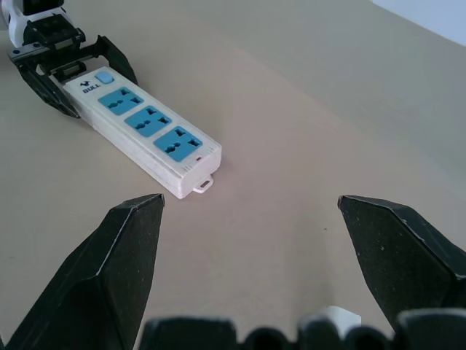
- farther of the power strip and the blue switch: the blue switch
- true width of the power strip: 0.06 metres
- length (the power strip): 0.18 metres
